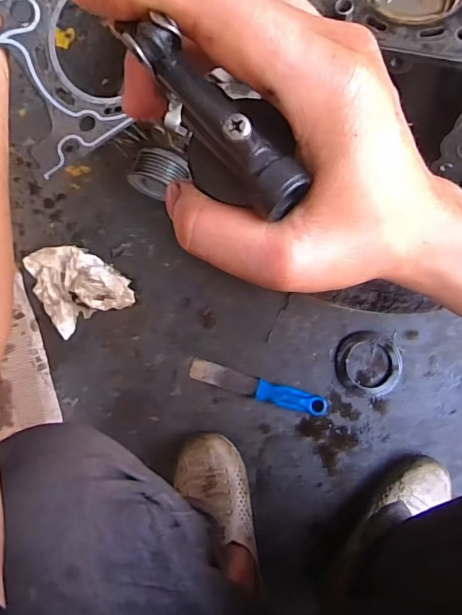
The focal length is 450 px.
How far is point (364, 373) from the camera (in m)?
0.667
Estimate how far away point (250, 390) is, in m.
0.652
